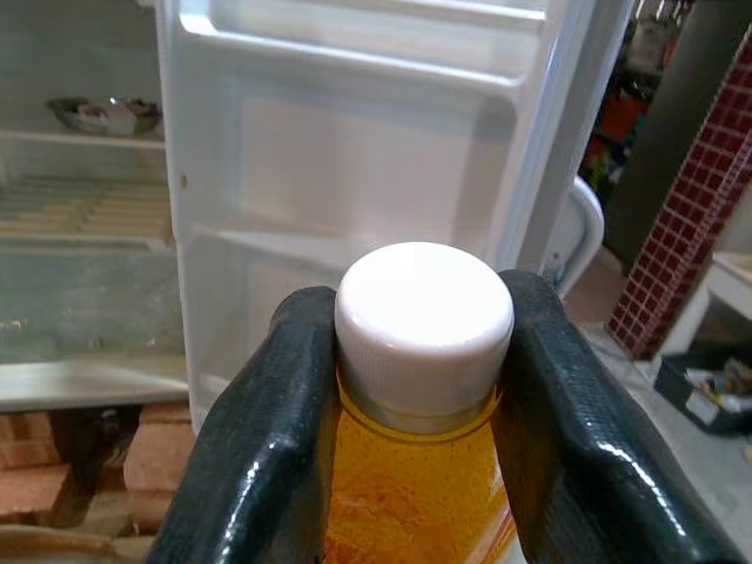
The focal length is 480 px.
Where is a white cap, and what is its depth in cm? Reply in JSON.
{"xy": [424, 316], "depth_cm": 7.1}
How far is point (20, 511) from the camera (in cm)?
78.3
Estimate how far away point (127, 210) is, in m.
0.83
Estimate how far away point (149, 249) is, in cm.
76.0
